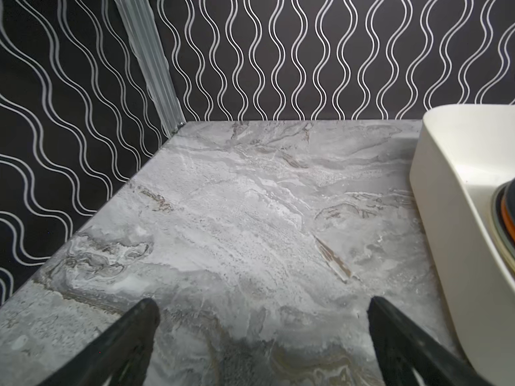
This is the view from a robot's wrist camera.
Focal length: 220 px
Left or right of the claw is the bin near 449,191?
right

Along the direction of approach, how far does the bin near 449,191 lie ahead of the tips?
approx. 3.2 in

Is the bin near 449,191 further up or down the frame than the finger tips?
up

